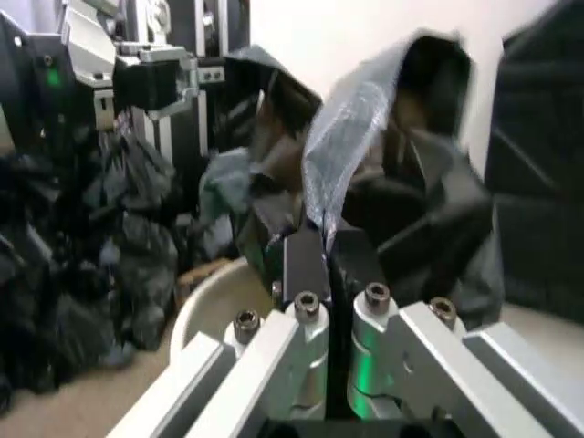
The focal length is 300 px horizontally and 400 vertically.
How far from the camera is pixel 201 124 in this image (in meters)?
1.203

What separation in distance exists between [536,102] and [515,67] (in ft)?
0.135

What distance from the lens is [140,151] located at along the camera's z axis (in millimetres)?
968

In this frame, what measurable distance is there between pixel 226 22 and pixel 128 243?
0.987 meters

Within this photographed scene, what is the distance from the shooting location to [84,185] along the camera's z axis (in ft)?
2.611

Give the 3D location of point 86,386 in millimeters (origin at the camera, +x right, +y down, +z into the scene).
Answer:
(-394, 238, 573)

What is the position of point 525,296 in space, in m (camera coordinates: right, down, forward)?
(0.320, 0.073, 0.395)

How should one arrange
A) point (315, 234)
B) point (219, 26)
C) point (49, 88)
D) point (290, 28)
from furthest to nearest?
point (219, 26), point (290, 28), point (49, 88), point (315, 234)

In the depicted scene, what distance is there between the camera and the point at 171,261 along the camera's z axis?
797mm

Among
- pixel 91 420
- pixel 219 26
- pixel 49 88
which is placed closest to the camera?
pixel 49 88

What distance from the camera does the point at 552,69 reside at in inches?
13.61

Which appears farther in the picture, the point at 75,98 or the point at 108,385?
the point at 108,385

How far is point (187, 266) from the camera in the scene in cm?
84.1

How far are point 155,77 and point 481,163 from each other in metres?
0.448

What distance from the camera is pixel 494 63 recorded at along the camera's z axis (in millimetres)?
415

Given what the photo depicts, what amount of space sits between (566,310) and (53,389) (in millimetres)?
836

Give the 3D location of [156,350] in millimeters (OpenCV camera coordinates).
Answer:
(-290, 210, 649)

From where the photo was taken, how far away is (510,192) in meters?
0.391

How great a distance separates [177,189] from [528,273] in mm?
976

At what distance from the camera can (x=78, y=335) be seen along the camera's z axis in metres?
0.589

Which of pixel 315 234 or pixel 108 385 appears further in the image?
pixel 108 385

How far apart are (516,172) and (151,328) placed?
0.717m
